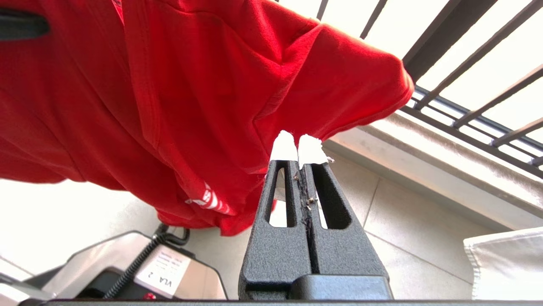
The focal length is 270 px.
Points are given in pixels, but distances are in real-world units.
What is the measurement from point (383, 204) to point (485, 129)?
418 millimetres

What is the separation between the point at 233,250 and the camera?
0.937m

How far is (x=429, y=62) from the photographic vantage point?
745mm

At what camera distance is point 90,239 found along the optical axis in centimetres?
90.6

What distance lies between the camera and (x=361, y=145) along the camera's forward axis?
1.027 metres

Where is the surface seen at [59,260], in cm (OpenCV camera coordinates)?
(-68.9, 34.3, 87.1)

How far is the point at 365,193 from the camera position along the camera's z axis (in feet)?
3.513

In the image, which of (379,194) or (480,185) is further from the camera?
(379,194)

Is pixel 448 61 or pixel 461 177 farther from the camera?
pixel 461 177

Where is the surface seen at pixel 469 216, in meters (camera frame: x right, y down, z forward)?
(0.778, 0.250, 1.080)

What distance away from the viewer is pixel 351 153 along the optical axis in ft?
3.577

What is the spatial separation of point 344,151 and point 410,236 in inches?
15.72

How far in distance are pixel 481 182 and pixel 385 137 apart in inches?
13.00

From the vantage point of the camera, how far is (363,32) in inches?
28.68

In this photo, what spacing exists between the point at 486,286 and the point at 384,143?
1.656ft

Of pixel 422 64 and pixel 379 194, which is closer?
pixel 422 64

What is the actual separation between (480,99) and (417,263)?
1.951ft

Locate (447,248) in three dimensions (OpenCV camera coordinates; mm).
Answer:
(655, 357, 1024)

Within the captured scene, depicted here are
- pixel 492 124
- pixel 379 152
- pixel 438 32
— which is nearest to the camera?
pixel 438 32

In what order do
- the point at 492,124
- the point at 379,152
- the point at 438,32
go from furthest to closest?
the point at 379,152, the point at 492,124, the point at 438,32

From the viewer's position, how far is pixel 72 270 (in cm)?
65.1

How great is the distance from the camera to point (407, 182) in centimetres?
108.0

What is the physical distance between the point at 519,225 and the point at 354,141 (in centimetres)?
67.2
